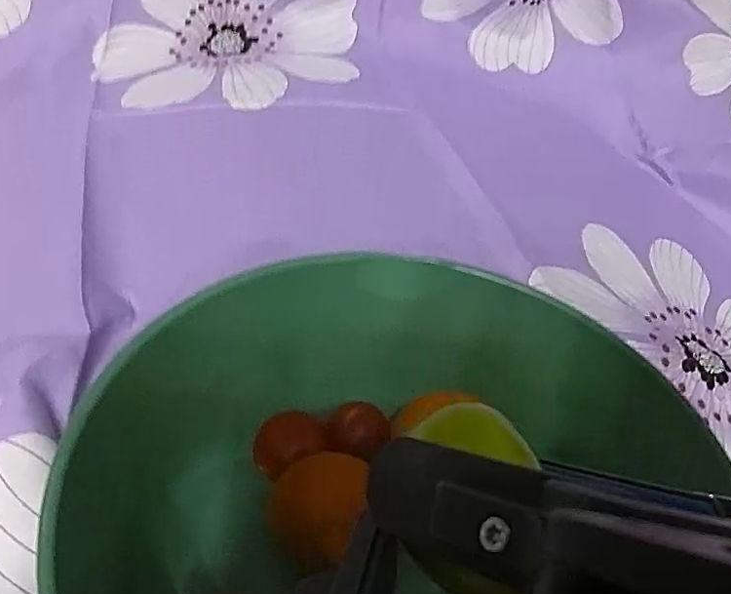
In this image, the depth of the surface at [159, 239] is roughly 29.8 cm.
In this image, the depth of the surface at [288, 230] is roughly 32.3 cm.
In this image, the depth of the surface at [252, 565] is roughly 19.0 cm.
In this image, the depth of the surface at [233, 502] is roughly 20.4 cm.
In this image, the depth of the surface at [672, 301] is roughly 37.3 cm.
In this image, the depth of the surface at [415, 466] is roughly 9.6 cm.
